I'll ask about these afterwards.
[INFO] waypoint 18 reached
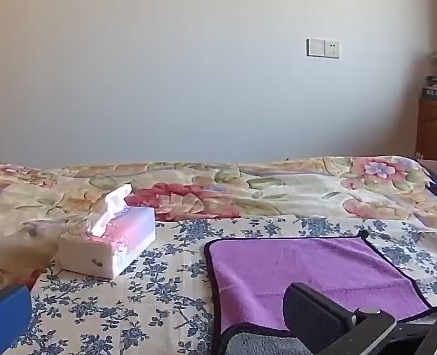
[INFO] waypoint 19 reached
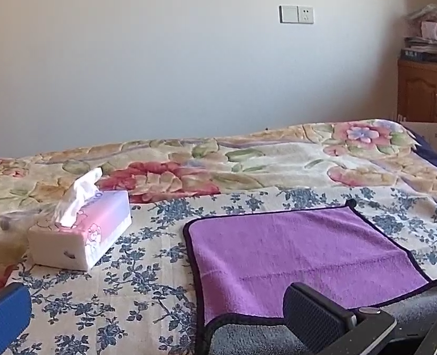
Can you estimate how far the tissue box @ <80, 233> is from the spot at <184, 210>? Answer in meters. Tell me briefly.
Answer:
Best guess: 0.21 m.
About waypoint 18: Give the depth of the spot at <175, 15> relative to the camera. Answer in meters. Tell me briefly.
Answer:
That's 1.54 m.
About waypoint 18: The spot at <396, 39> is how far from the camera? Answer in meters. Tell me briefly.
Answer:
Estimated at 1.65 m.
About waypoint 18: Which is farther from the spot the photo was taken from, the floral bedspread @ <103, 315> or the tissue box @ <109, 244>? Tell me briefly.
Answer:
Looks like the tissue box.
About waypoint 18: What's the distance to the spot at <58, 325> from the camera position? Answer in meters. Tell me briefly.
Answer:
Approximately 0.35 m.
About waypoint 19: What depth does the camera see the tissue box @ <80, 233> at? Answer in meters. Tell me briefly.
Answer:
I'd estimate 0.41 m.
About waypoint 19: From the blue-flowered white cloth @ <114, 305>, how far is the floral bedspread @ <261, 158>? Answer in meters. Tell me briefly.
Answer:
approx 0.59 m
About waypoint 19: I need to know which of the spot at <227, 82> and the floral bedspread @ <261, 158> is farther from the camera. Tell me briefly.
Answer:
The spot at <227, 82> lies farther out.
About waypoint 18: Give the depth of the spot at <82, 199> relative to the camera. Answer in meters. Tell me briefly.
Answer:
0.80 m.
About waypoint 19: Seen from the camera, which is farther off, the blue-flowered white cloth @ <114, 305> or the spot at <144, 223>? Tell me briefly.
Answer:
The spot at <144, 223> is deeper.
